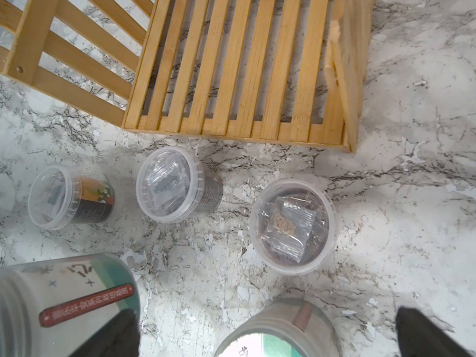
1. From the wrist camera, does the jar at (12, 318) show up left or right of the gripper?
left
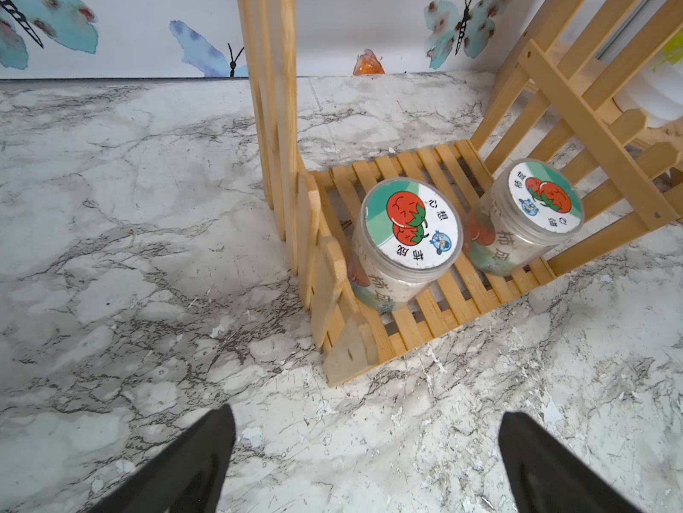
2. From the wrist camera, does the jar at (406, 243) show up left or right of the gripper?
right
